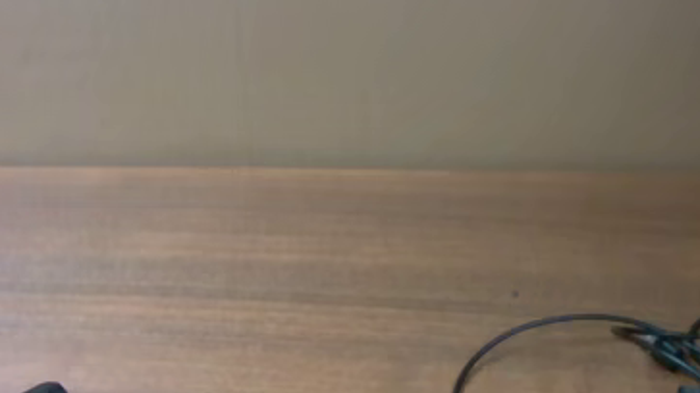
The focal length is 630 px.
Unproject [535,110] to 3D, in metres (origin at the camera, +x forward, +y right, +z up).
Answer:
(0.600, 0.181, 0.084)

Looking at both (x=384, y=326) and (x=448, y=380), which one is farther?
(x=384, y=326)

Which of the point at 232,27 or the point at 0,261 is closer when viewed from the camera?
the point at 0,261

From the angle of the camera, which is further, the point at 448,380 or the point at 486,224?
the point at 486,224

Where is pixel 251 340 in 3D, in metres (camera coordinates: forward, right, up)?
(0.408, -0.063, -0.092)

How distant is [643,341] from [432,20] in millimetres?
340

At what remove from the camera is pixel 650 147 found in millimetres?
597

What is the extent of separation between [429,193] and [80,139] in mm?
389

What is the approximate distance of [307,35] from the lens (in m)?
0.604

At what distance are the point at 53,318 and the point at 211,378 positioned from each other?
14.1cm

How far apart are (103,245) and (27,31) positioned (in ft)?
0.879

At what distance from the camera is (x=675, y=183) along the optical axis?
56.4cm

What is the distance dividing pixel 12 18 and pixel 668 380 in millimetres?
665

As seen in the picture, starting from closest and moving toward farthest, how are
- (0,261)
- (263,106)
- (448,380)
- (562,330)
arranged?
(448,380) → (562,330) → (0,261) → (263,106)

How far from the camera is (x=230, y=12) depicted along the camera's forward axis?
60.5cm

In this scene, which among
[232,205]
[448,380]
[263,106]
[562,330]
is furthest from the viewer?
[263,106]

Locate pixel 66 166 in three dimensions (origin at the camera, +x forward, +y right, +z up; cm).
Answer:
(70.6, -31.2, 3.3)

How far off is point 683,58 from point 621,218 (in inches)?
6.74

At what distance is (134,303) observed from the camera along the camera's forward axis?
1.489ft

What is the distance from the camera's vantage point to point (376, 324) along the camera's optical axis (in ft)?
1.353

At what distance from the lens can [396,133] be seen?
634mm

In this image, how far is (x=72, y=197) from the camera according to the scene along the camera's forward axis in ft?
2.051

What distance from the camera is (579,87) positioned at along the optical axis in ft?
1.913
